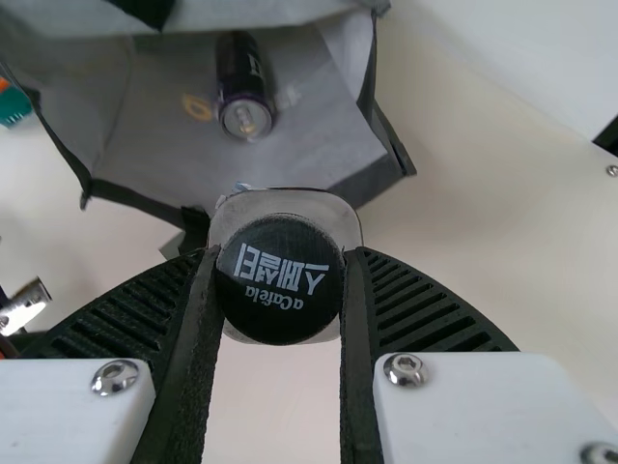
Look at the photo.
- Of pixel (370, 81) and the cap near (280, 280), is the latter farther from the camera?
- No.
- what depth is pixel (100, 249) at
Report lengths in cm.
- 43.6cm.
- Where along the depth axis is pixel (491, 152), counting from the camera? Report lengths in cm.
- 43.1cm.
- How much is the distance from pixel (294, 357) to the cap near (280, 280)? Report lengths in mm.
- 285mm.
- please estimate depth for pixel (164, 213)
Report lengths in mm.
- 297mm.
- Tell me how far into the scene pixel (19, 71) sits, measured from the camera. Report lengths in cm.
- 22.3cm.
